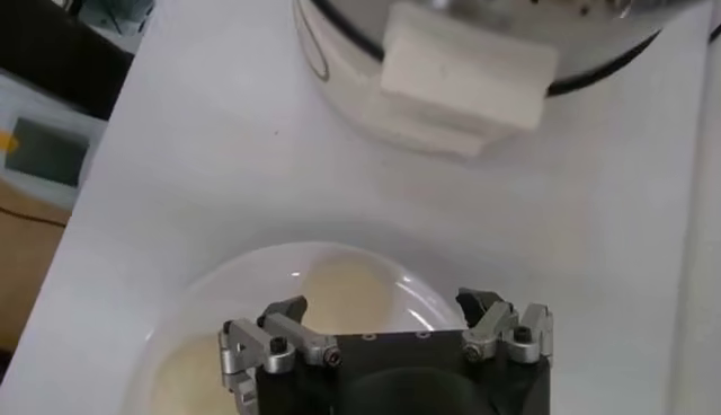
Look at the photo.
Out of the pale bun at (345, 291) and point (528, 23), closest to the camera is point (528, 23).
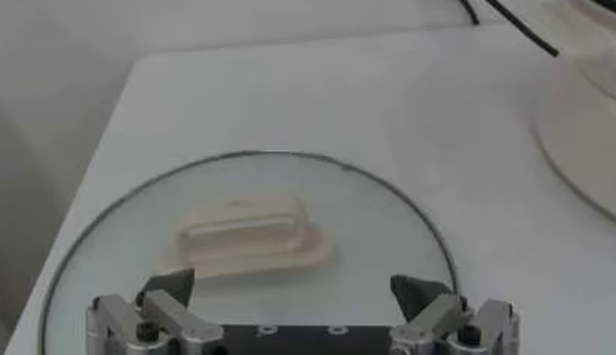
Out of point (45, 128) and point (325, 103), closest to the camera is point (325, 103).
